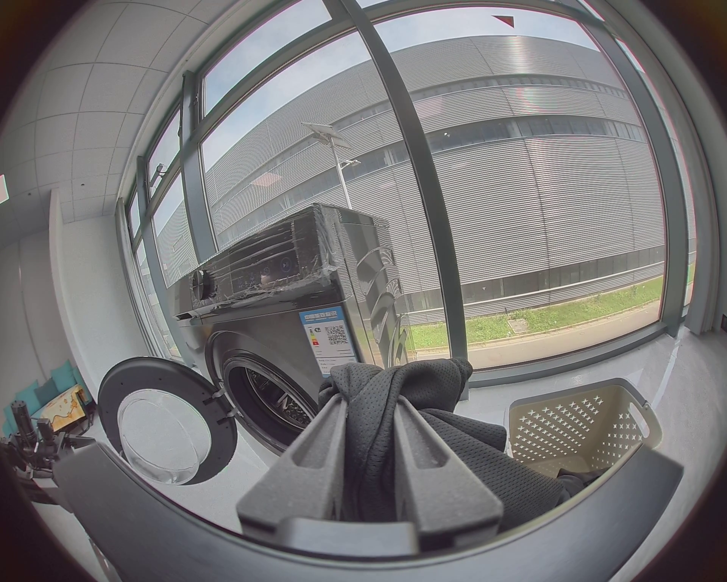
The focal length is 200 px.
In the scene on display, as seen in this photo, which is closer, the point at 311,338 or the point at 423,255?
the point at 311,338

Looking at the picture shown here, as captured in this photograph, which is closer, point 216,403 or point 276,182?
point 216,403

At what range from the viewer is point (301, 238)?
230 mm

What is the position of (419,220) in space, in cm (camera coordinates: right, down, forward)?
(22.9, -27.8, 75.0)

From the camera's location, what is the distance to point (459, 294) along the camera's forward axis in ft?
2.257

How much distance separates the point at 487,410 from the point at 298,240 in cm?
98.5

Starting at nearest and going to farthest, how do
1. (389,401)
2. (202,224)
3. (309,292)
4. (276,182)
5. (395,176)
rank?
(389,401) → (309,292) → (395,176) → (276,182) → (202,224)

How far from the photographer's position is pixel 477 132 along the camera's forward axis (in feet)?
1.961

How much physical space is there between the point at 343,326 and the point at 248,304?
0.540 ft

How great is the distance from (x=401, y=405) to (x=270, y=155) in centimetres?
129.2

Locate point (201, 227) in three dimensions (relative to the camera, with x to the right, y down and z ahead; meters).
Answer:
(-1.182, -0.456, 1.148)

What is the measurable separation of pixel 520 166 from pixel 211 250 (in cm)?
189.9

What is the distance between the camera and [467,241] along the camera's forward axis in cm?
75.5

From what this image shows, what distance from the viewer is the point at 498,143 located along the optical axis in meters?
0.587

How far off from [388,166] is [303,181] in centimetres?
43.6

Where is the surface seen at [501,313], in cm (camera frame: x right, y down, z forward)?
(63.8, 11.3, 79.1)

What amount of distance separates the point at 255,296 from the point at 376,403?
0.264 meters

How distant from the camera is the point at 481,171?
2.128 ft

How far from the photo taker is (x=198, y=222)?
112.6cm

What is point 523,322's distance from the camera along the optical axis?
76.1cm

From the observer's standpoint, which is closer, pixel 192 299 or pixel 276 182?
pixel 192 299

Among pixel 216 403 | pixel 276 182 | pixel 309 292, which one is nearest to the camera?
pixel 309 292

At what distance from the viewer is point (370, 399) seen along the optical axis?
77mm
